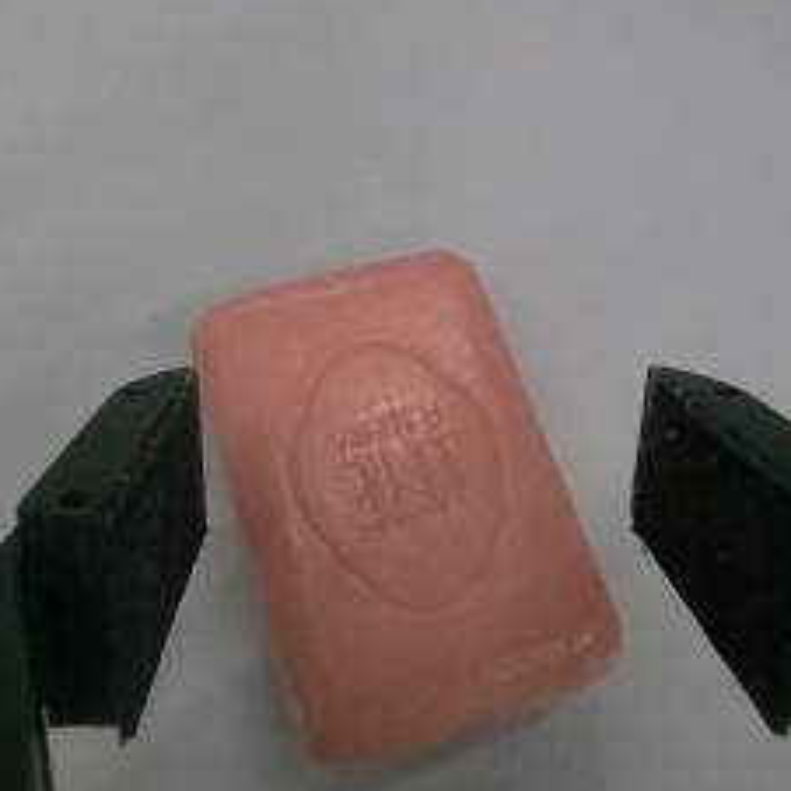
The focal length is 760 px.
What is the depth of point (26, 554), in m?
0.069
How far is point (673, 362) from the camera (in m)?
0.159
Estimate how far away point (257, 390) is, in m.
0.127
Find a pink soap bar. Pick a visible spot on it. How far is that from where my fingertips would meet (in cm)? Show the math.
Where the fingertips would meet: at (404, 428), depth ≈ 11.4 cm
Pink soap bar: at (428, 579), depth ≈ 11.7 cm
Forward = object depth − fingertip depth = 11.7 − 11.4 = 0.3 cm
Right of the fingertips ≈ 0.4 cm
Down from the fingertips ≈ 2.3 cm
Total distance = √(forward² + right² + down²) = √(0.3² + 0.4² + 2.3²) = 2.4 cm
